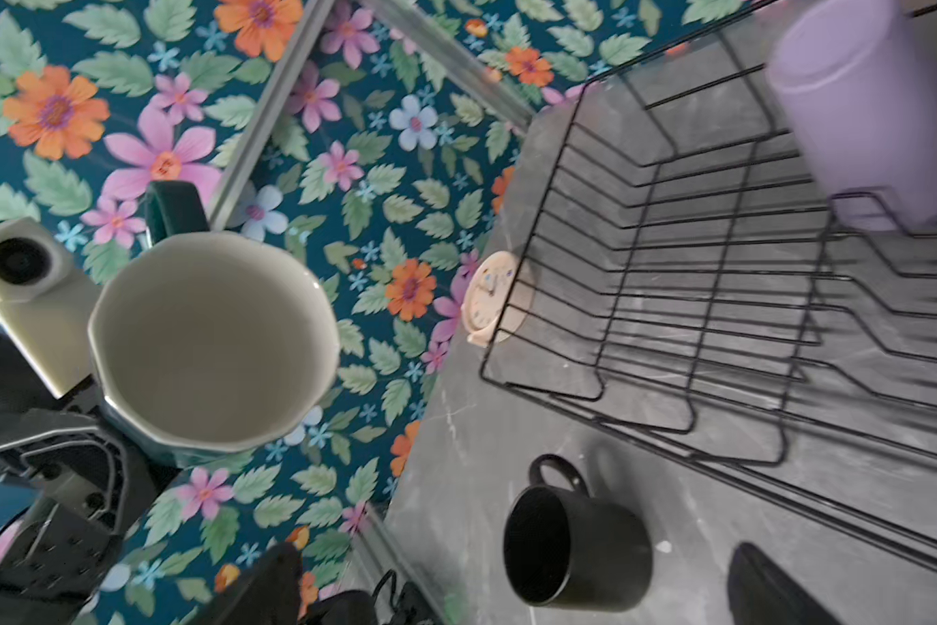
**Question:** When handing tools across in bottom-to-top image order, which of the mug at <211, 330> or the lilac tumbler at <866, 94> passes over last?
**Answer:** the lilac tumbler

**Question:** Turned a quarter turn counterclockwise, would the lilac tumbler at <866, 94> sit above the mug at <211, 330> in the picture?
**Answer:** yes

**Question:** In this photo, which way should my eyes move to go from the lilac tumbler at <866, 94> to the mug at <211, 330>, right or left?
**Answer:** left

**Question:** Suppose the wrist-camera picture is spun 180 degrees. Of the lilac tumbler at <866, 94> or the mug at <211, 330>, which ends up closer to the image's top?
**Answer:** the mug

